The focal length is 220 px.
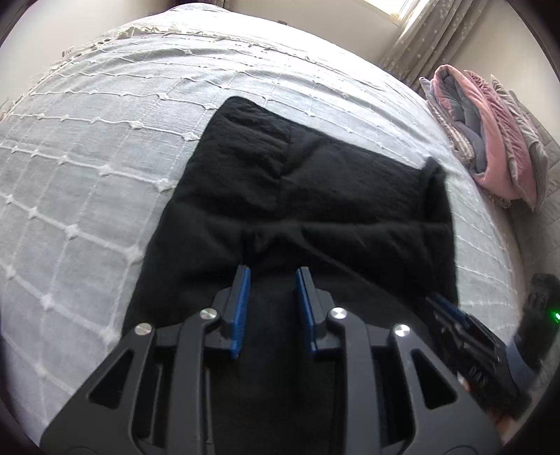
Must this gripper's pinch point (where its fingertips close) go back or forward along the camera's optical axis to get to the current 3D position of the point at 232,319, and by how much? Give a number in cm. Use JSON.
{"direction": "back", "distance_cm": 5.5}

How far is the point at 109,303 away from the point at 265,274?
12.1cm

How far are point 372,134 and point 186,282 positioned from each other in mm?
384

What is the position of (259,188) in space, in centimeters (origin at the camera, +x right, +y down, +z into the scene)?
(-1.0, -2.7, 16.6)

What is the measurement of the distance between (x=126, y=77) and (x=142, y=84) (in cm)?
5.1

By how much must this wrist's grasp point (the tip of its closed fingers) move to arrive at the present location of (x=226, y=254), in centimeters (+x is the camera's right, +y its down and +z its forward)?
(-2.9, -1.5, 0.4)

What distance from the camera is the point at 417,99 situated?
77.6 centimetres

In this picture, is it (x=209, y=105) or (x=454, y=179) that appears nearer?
(x=209, y=105)

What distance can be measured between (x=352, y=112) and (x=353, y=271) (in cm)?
34.3

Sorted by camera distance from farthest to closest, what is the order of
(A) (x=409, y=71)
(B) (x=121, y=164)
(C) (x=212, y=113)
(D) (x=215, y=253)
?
(A) (x=409, y=71) > (C) (x=212, y=113) > (B) (x=121, y=164) > (D) (x=215, y=253)

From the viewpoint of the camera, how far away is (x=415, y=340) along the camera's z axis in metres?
0.058

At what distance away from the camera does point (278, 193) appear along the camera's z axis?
0.554 ft

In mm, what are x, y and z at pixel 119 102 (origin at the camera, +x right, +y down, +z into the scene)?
(-210, -166, 207)

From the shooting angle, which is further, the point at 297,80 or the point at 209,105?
the point at 297,80

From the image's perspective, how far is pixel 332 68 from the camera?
486mm

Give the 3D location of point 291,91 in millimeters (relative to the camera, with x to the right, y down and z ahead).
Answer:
(35, -232, 330)

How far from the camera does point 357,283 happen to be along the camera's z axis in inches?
6.00

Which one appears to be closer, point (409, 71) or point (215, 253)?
point (215, 253)

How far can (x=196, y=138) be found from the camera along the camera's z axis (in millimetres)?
215

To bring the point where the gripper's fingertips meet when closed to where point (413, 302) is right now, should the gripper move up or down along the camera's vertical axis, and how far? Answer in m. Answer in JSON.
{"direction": "down", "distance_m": 0.040}

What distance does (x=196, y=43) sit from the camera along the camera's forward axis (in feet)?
1.151

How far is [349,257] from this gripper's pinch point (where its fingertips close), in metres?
0.063

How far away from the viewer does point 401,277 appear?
15.8 cm

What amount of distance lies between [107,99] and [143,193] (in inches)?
7.78

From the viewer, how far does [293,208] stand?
167mm

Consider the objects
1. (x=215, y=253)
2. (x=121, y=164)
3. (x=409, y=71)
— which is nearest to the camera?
(x=215, y=253)

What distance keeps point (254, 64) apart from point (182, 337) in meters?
0.457
